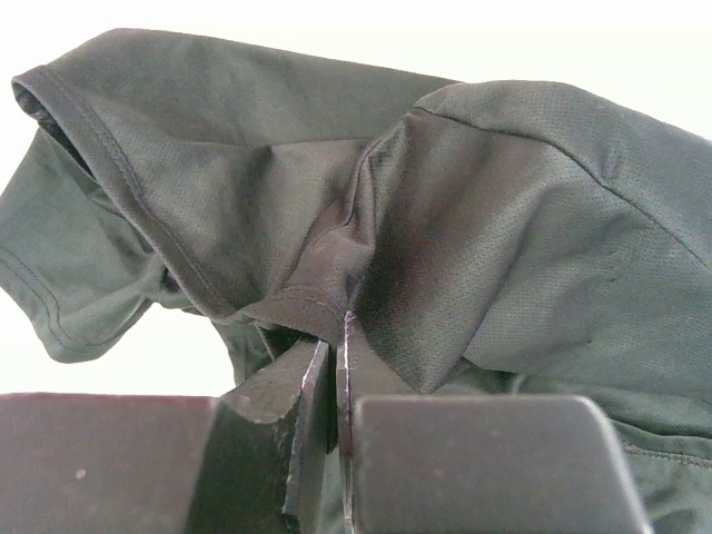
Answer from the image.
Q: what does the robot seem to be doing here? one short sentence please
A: it seems to be handling a piece of clothing, maybe to fold or move it.
Q: Say the depth of the t-shirt seen at (501, 223). Use centimetres. Round it. Number only.
A: 17
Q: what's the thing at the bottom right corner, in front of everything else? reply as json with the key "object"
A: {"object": "gripper finger"}
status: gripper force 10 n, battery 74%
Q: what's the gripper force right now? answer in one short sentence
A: the gripper force is 10 n.
Q: Work out how far pixel (144, 250) is from the camera's viewpoint. Use centimetres. Round it. Number only.
A: 25
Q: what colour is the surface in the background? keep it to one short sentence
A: the background surface is white.
Q: From the camera, how far is pixel (110, 254) (centimetres)? Round it. Number only.
A: 26
Q: Quick one: pixel (564, 256) nearer the lens than pixel (9, 340)?
A: yes
